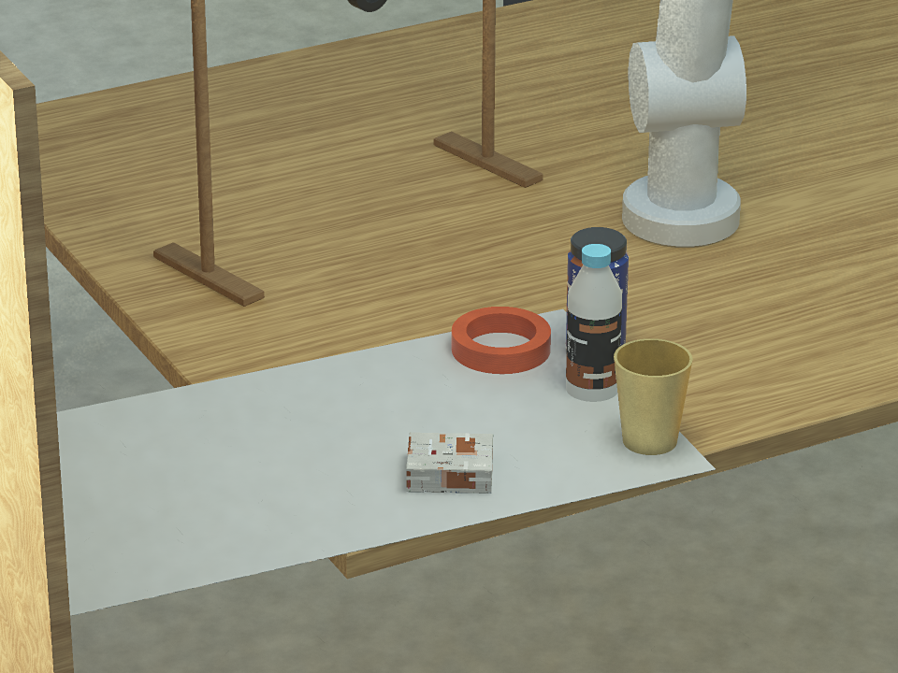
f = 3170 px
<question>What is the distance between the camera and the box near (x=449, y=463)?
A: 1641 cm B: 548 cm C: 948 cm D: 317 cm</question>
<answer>D</answer>
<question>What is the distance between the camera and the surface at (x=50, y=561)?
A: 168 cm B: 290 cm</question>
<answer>B</answer>
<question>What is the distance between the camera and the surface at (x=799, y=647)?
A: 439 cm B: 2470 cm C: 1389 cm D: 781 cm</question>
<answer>A</answer>
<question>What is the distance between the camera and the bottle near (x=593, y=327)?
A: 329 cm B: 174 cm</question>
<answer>A</answer>
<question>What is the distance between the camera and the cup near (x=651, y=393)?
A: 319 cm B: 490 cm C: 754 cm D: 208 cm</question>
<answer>A</answer>
